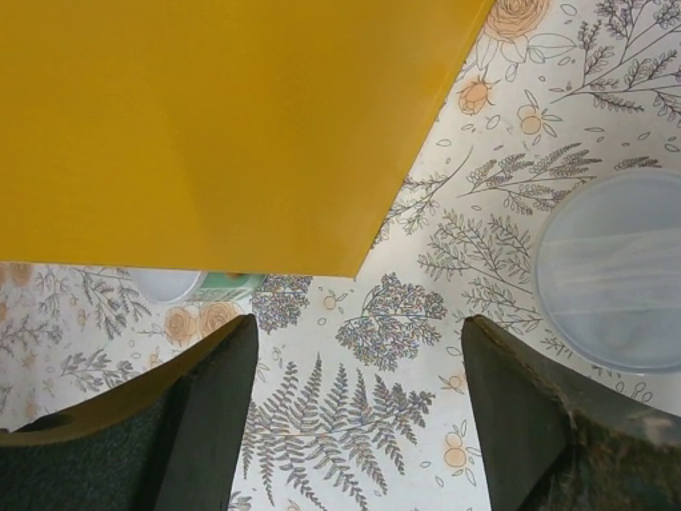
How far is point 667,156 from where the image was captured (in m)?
0.252

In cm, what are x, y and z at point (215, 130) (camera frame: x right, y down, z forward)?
(-4.4, -4.4, 18.5)

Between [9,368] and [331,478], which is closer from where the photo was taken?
[331,478]

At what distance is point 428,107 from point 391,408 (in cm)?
18.1

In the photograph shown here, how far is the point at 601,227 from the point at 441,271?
126 millimetres

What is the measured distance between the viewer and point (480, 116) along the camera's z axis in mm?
300

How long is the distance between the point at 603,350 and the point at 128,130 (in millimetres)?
179

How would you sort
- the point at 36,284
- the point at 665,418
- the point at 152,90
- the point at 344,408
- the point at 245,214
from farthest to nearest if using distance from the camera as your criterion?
the point at 36,284 → the point at 344,408 → the point at 245,214 → the point at 152,90 → the point at 665,418

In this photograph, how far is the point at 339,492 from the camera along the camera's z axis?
332 millimetres

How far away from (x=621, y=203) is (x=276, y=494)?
0.289 meters

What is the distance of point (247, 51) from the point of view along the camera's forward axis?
179 millimetres

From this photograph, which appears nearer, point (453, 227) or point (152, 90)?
point (152, 90)

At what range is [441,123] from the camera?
312 mm

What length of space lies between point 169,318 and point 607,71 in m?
0.344

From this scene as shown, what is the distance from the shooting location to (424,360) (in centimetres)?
30.9

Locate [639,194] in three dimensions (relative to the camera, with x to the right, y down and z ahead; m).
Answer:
(0.107, -0.022, 0.182)

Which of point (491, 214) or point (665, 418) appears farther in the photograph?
point (491, 214)

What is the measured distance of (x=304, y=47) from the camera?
19.9 centimetres

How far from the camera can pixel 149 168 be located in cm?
17.2

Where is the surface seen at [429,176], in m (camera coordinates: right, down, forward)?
(0.054, -0.047, 0.314)

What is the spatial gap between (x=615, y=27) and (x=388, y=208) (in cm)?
15.7

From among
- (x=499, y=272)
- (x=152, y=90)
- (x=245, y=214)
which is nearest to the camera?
(x=152, y=90)

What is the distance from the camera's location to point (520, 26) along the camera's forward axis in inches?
11.49
